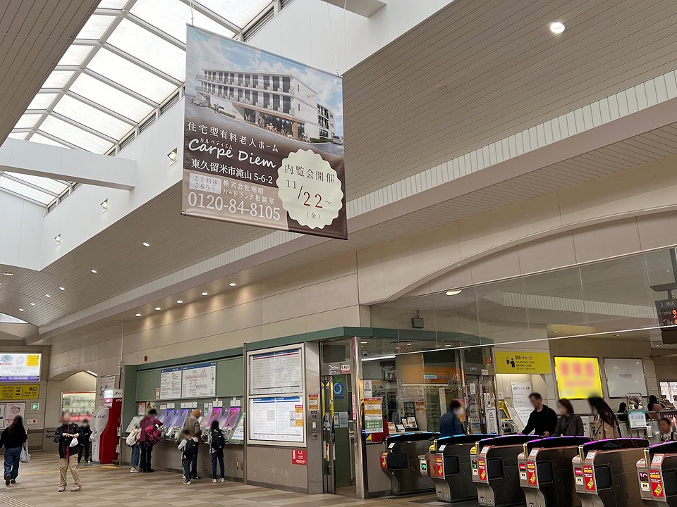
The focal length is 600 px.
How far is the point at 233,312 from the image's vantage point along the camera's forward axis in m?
14.2

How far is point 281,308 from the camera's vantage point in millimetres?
12735

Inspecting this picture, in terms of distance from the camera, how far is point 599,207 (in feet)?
25.8

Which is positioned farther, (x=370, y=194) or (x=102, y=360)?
(x=102, y=360)

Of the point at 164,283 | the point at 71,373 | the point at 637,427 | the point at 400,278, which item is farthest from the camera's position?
the point at 71,373

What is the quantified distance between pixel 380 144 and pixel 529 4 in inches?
118

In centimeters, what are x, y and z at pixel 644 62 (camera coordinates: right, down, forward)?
(307, -193, 612)

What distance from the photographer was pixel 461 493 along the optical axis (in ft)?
29.4

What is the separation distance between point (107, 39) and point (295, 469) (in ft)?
25.8

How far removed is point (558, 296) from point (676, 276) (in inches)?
59.1

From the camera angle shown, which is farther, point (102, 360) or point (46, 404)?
point (46, 404)

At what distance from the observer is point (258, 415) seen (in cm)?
1134

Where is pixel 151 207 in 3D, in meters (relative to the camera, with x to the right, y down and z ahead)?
(-3.34, -0.83, 10.55)

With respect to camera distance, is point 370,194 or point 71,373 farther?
point 71,373

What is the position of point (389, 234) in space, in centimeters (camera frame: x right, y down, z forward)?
(86, -32, 1013)

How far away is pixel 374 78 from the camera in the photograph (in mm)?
6637

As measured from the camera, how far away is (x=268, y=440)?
1099 centimetres

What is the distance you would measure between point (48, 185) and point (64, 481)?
7.71 m

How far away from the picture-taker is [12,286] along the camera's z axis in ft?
61.8

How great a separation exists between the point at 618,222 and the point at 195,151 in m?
5.72

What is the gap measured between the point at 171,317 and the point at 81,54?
864 cm

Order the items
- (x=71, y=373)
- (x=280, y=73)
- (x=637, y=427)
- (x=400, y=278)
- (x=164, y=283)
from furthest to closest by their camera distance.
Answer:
(x=71, y=373) > (x=164, y=283) > (x=400, y=278) > (x=637, y=427) > (x=280, y=73)

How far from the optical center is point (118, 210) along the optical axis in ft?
37.6
